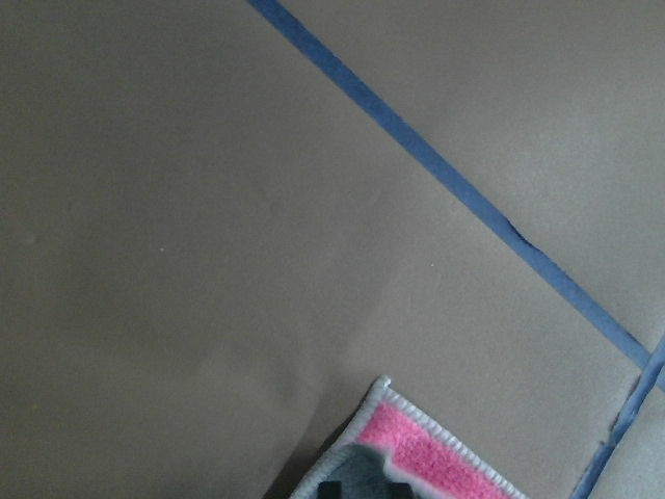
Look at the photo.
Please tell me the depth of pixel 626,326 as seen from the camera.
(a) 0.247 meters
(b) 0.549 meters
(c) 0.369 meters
a

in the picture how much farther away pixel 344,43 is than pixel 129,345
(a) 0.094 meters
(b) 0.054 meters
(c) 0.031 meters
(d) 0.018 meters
c

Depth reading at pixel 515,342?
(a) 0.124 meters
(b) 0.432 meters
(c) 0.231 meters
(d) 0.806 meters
c

